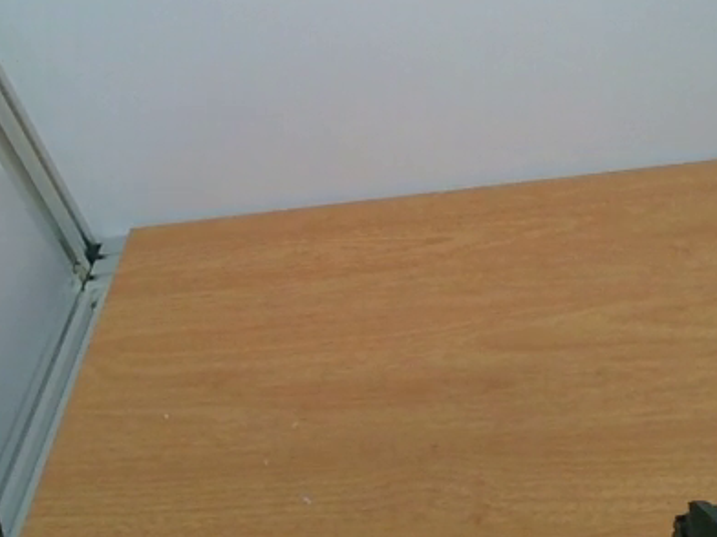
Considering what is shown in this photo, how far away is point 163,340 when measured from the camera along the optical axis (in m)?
0.588

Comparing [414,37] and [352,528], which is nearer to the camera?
[352,528]

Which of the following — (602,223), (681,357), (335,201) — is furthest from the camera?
(335,201)

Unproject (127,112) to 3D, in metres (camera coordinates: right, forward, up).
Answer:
(-0.202, 0.621, 0.136)

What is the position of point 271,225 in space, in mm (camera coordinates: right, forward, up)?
(-83, 678, 40)

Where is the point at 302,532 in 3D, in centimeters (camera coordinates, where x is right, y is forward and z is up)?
(-3.5, 44.5, -16.7)

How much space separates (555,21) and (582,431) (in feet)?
1.019

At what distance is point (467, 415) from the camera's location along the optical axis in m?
0.490

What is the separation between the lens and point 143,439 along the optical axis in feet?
1.693

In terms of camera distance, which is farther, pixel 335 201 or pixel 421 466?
pixel 335 201

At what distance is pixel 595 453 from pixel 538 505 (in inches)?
2.04

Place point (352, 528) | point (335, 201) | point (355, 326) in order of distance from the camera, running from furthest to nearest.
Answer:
point (335, 201), point (355, 326), point (352, 528)

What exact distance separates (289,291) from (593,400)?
259mm

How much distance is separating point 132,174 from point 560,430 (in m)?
0.445

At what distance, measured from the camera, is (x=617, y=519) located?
421 mm

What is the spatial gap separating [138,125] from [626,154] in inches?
17.15

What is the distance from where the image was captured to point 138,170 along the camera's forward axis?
0.668 metres

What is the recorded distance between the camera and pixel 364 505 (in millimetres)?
452

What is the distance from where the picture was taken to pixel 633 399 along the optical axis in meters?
0.479

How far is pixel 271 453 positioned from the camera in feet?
1.611

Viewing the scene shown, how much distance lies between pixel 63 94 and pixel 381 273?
1.029ft

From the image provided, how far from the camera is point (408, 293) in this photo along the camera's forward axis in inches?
22.96

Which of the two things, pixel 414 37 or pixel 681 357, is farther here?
pixel 414 37
